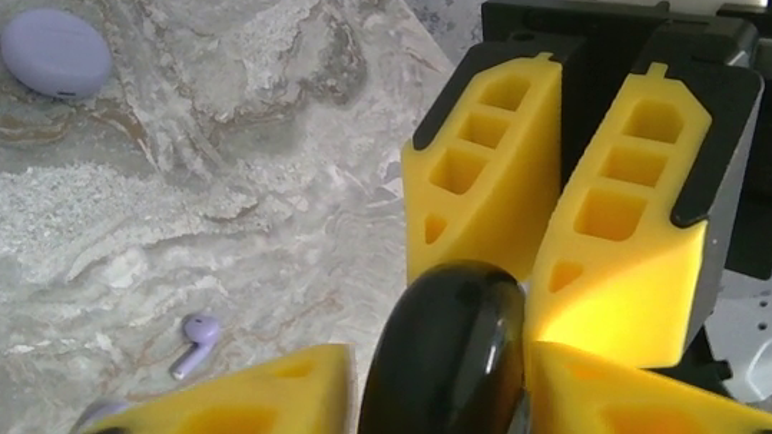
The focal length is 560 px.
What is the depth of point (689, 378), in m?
0.396
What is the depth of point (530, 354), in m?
0.088
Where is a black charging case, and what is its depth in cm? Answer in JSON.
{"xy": [446, 393], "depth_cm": 7.5}
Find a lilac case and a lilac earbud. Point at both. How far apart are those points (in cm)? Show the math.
Lilac case: at (56, 52), depth: about 28.4 cm
Lilac earbud: at (196, 344), depth: about 28.7 cm
Gap in the image plane: about 16.6 cm
Depth gap = 28.7 - 28.4 = 0.3 cm
Total distance = sqrt(gap in the image plane^2 + depth gap^2) = sqrt(16.6^2 + 0.3^2) = 16.6 cm
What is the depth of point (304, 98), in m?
0.438
